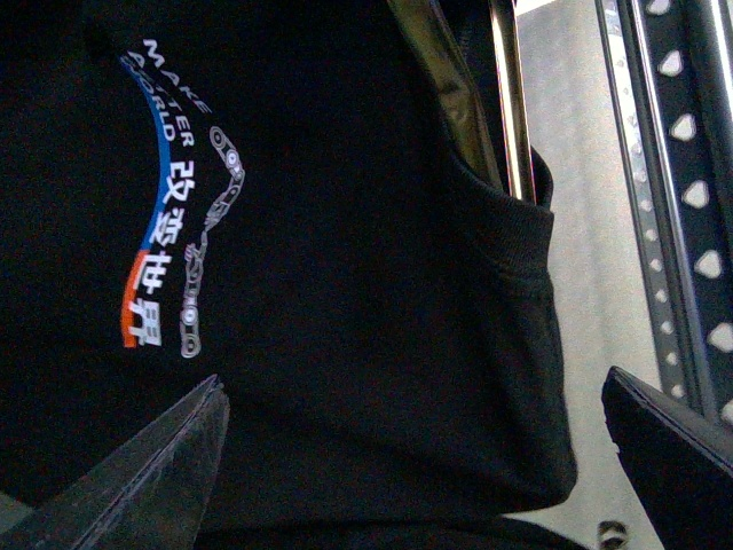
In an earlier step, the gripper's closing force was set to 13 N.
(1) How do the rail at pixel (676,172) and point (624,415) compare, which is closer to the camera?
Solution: point (624,415)
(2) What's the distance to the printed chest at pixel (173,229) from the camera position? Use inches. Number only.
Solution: 12
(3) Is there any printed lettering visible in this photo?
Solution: Yes, printed lettering is visible.
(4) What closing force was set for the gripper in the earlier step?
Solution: The gripper's closing force was set to 13 N.
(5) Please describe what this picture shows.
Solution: A black garment bearing a printed design lies before a robot's gripper, with shiny gold-toned bars at its sleeve and dark perforated strips over a pale surface to the right.
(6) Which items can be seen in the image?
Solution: The image shows a black printed garment, shiny gold-toned bars, dark strips with rows of pale holes, a pale surface, and two dark gripper fingers.
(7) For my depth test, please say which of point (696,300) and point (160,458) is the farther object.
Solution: point (696,300)
